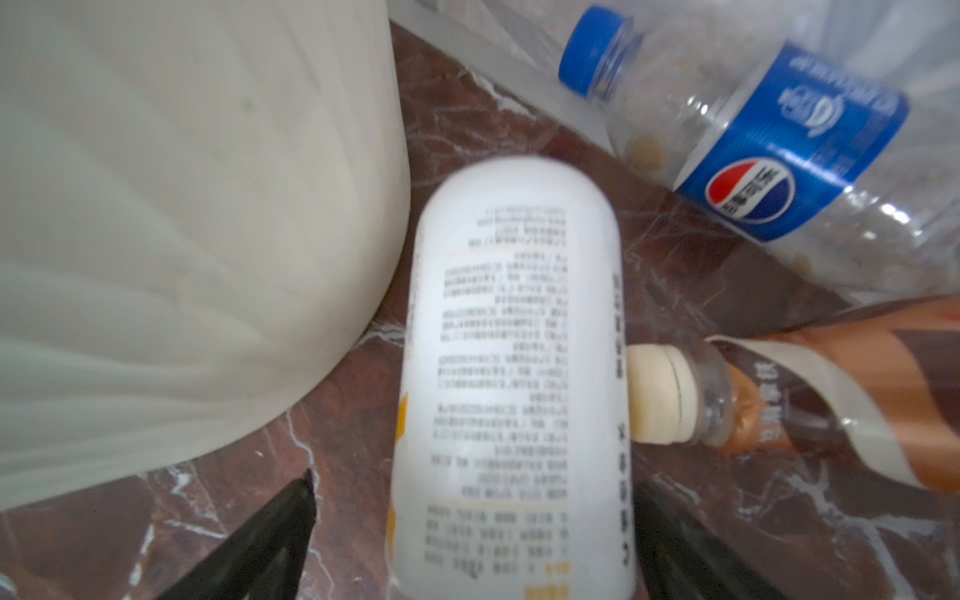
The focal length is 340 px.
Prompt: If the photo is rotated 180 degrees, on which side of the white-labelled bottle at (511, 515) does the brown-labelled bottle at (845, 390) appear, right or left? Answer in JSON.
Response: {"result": "left"}

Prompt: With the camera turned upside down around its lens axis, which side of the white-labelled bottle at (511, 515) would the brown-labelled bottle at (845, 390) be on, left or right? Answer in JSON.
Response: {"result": "left"}

